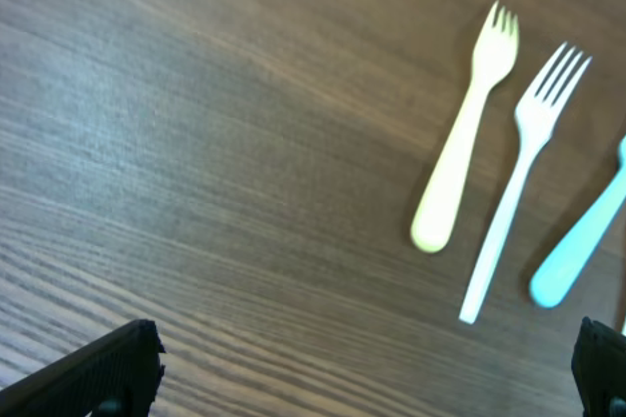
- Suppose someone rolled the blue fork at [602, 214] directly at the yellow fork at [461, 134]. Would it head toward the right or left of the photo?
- left
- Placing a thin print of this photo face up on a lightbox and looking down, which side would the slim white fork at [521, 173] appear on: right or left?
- right
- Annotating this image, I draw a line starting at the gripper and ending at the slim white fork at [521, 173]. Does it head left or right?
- right
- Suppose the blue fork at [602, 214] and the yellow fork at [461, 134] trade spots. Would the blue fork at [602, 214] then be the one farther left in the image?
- yes
